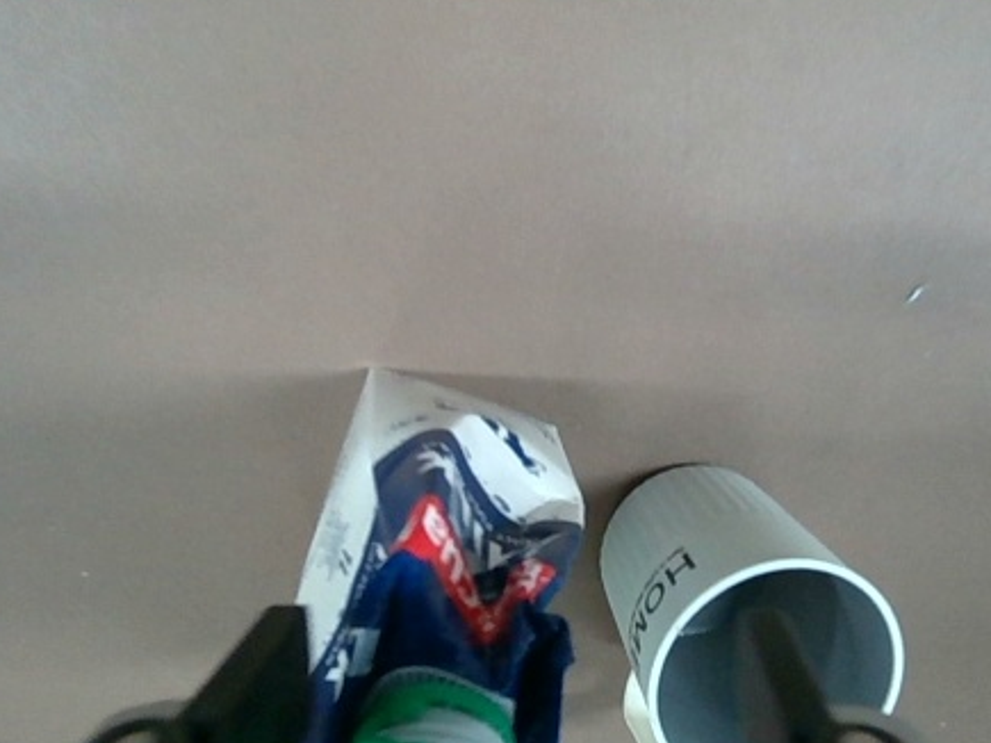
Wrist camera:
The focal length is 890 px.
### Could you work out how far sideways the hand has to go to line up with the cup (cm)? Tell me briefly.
Something like 5.0 cm right.

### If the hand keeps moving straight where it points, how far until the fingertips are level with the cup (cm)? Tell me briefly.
Still 12.8 cm.

